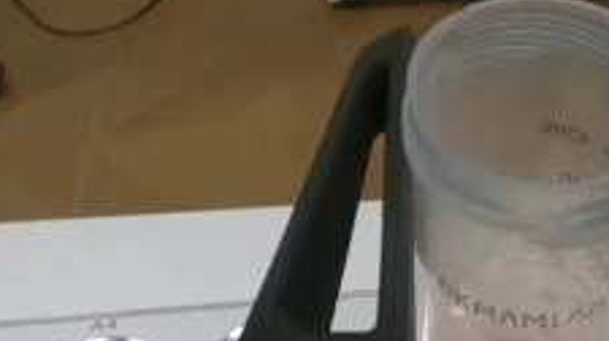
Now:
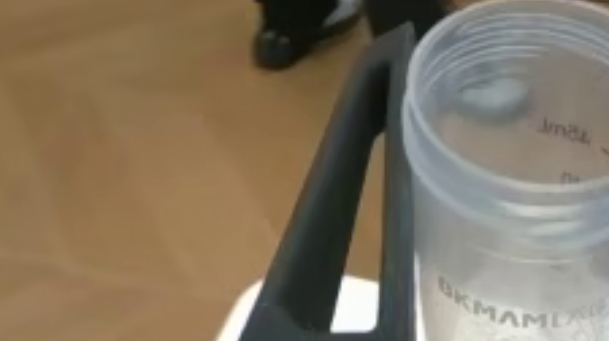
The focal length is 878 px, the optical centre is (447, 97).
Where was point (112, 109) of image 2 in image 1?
out of view
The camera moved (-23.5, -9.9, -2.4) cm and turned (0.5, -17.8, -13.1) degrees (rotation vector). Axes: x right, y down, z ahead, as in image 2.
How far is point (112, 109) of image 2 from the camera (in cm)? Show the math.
Same point in image 1: out of view, so can't triangulate
Depth ≈ 155.3 cm
